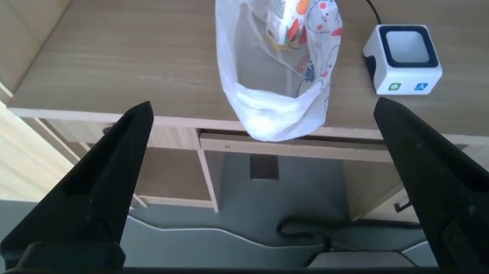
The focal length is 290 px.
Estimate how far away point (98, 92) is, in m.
0.508
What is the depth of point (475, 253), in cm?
7.3
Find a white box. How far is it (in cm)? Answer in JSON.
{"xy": [404, 66], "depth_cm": 46.5}
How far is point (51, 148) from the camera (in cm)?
65.1
